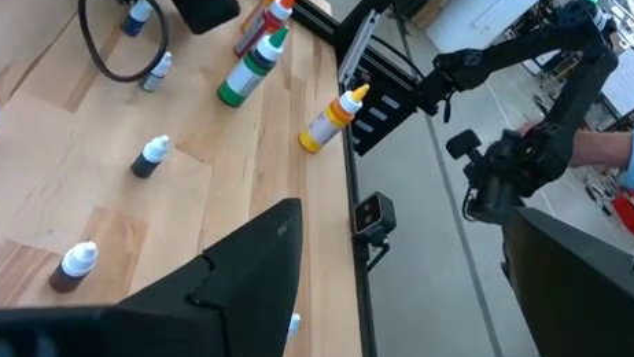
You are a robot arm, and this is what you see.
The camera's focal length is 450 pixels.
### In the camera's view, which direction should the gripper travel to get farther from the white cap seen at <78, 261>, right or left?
Right.

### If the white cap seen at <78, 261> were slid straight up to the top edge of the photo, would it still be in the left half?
Yes.

